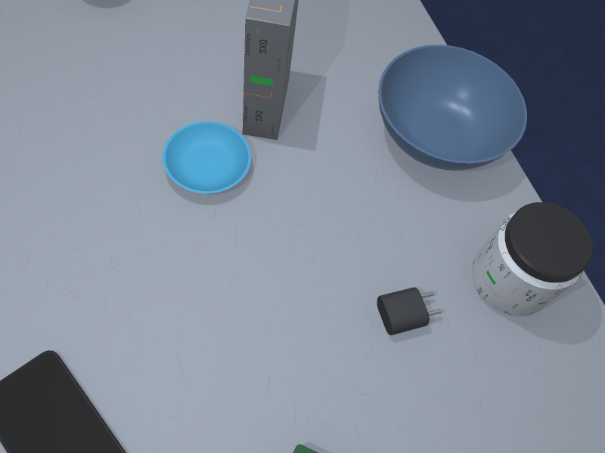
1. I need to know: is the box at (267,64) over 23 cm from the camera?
yes
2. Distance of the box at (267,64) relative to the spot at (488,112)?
about 28.3 cm
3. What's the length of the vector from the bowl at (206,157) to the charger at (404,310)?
about 26.8 cm
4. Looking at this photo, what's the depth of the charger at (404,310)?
about 57.2 cm
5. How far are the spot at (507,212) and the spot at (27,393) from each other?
about 51.2 cm
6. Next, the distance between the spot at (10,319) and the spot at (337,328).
about 30.4 cm
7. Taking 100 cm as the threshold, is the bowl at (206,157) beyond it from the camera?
no
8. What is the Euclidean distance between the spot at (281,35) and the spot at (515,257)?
about 29.0 cm
